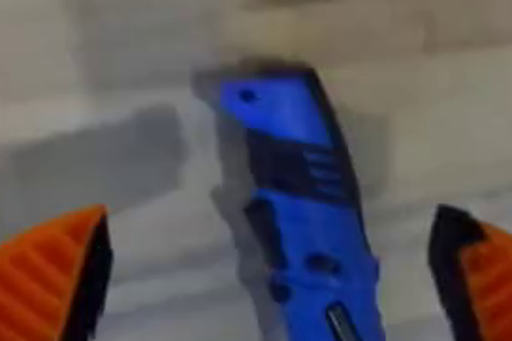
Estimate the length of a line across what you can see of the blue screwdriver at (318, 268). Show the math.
Physical span ~ 4.7 cm
Endpoints: (270, 281), (371, 256)
Span in the image = sqrt((371 - 270)**2 + (281 - 256)**2) = 104 px
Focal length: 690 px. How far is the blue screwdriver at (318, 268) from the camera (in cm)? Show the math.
Distance = focal length * physical span / span in the image = 690 * 4.7 / 104 = 31.2 cm
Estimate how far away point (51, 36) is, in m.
0.279
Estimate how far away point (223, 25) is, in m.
0.304
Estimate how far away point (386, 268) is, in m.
0.367
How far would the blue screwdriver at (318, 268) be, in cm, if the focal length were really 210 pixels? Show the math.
Distance = focal length * physical span / span in the image = 210 * 4.7 / 104 = 9.5 cm
